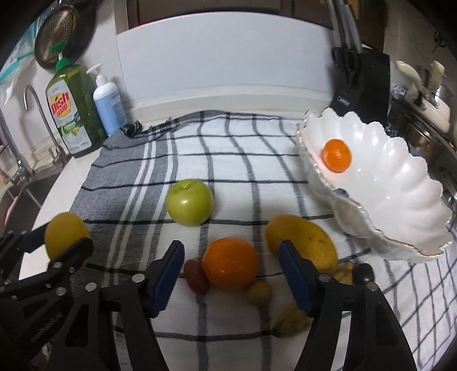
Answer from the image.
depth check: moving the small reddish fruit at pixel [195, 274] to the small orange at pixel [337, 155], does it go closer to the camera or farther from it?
farther
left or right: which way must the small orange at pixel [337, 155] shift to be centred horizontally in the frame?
left
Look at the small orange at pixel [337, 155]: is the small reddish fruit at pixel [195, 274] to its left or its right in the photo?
left
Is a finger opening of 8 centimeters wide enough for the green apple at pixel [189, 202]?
yes
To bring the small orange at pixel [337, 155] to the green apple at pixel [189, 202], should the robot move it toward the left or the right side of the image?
left
